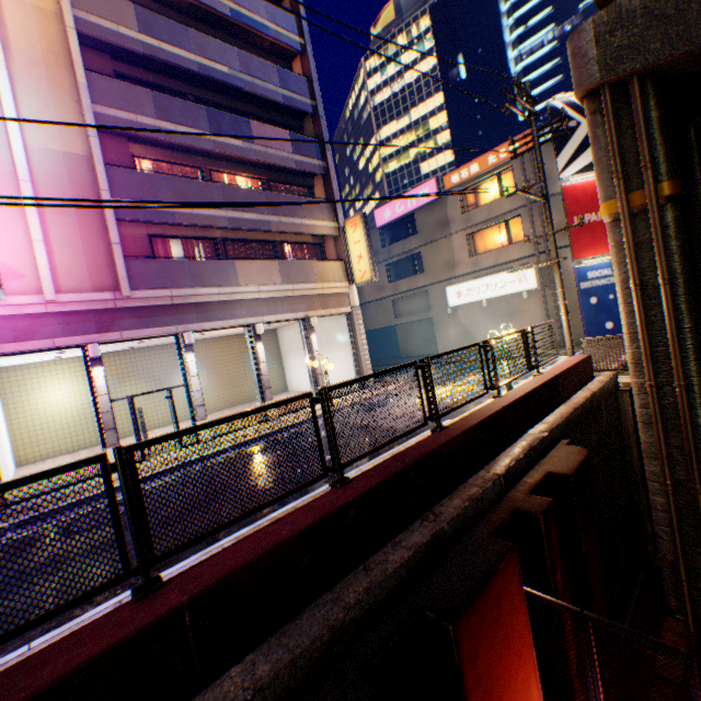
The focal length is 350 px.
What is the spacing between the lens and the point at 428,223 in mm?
25969

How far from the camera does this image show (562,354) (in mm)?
19312

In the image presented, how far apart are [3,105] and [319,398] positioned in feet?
44.0

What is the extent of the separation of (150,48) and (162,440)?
53.9ft

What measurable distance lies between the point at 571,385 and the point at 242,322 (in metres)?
11.8

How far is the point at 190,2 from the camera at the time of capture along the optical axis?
1488 centimetres

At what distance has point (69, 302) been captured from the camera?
35.5ft

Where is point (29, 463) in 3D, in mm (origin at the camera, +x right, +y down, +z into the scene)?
(-14087, 4968, 15359)

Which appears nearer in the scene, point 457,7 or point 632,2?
point 632,2

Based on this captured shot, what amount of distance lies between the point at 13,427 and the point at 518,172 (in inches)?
1138

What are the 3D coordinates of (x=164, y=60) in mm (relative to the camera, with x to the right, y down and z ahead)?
(-7076, -11042, 13359)

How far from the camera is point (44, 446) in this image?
15742 millimetres

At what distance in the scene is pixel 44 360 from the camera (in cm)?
1583

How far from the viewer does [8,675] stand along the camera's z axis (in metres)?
2.43

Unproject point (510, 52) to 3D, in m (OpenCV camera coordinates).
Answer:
(20.54, -38.21, 44.88)

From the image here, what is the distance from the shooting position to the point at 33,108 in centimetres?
1076

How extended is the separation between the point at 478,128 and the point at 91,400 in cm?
5580

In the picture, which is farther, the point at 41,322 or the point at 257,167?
the point at 257,167

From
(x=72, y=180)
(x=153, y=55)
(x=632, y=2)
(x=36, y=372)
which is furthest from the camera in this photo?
(x=36, y=372)

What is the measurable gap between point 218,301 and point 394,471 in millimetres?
11596

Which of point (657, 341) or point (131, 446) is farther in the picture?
point (657, 341)

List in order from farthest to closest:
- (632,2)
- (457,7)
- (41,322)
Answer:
(457,7) > (41,322) > (632,2)

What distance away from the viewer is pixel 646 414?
30.2ft
